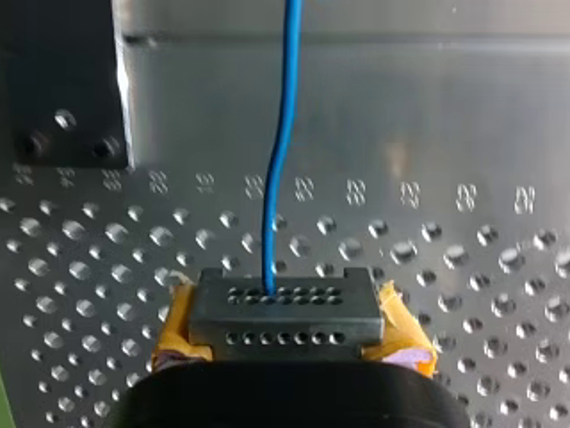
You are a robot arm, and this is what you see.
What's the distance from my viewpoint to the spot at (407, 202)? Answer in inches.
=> 8.0 in.
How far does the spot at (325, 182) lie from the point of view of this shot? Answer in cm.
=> 20.6 cm from the camera.
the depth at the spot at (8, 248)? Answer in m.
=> It's about 0.242 m away.
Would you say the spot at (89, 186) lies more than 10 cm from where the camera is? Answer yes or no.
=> Yes.
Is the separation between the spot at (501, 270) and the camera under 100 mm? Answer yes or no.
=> No.
